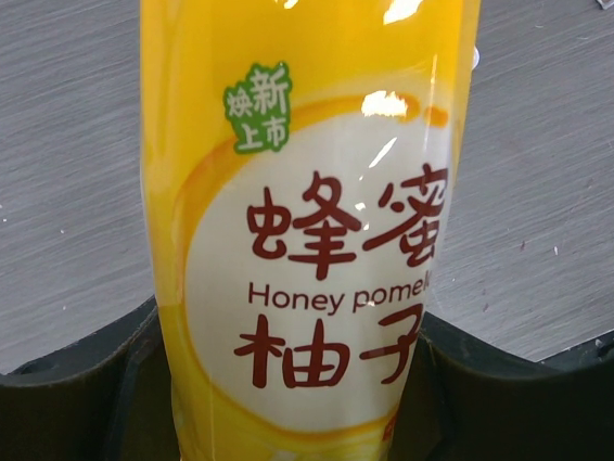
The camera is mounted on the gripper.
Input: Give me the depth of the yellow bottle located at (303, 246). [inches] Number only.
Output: 2.6
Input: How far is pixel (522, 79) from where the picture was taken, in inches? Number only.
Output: 17.5
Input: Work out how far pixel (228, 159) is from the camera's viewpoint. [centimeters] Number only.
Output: 6.3
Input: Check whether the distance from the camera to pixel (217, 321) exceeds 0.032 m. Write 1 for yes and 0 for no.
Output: 1
